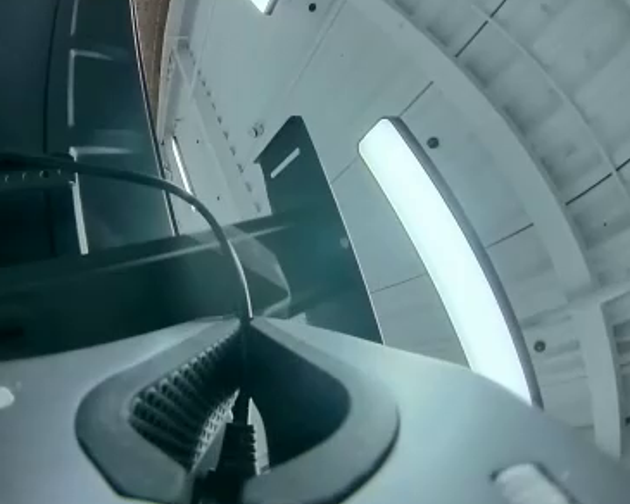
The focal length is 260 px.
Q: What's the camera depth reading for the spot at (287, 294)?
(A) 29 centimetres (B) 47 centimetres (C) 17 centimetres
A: (C)
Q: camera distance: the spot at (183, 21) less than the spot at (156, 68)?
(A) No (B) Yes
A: (B)
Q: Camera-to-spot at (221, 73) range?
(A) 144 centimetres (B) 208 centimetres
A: (B)
